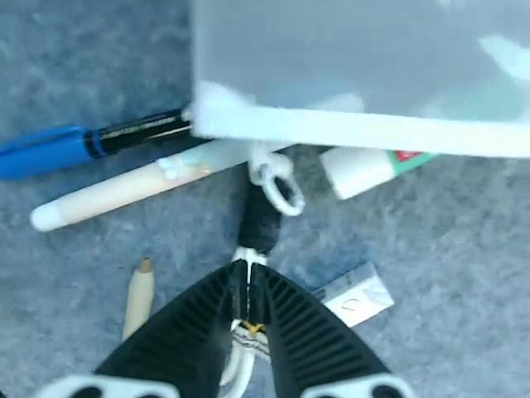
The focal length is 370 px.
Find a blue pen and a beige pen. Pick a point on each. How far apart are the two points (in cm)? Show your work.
Blue pen: at (52, 149), depth ≈ 14.4 cm
Beige pen: at (141, 296), depth ≈ 16.5 cm
Offset in the image plane ≈ 6.7 cm
Depth offset = 16.5 − 14.4 = 2.1 cm
Distance = √(offset in the image plane² + depth offset²) = √(6.7² + 2.1²) = 7.0 cm
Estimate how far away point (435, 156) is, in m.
0.152
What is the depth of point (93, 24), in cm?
14.0
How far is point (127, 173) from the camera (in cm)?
14.9
